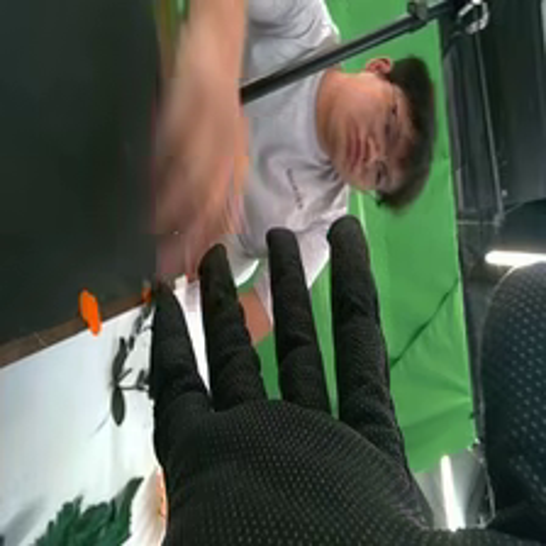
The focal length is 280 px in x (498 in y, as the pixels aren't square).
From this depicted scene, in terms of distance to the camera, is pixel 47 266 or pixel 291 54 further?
pixel 291 54

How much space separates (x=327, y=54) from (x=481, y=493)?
9.628ft

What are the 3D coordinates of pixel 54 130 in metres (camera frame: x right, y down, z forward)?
(-0.159, -0.057, 0.197)

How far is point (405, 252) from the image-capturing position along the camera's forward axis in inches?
55.82

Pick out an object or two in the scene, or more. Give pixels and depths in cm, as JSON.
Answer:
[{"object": "dark-leaved stem", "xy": [118, 381], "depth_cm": 23.0}]

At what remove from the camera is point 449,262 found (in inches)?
55.26

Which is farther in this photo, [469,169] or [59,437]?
[469,169]

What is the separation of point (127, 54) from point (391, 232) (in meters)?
1.35

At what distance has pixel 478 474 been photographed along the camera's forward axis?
246.3 cm

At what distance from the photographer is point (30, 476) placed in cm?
15.2

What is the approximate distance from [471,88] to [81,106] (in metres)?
3.01

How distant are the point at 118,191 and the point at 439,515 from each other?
3.06 m

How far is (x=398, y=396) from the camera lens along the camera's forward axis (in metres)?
1.41

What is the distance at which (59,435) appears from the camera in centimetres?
17.2

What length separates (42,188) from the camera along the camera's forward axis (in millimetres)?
181

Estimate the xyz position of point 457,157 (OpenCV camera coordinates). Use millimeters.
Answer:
(1601, -566, 2411)

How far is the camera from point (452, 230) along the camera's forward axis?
1402mm
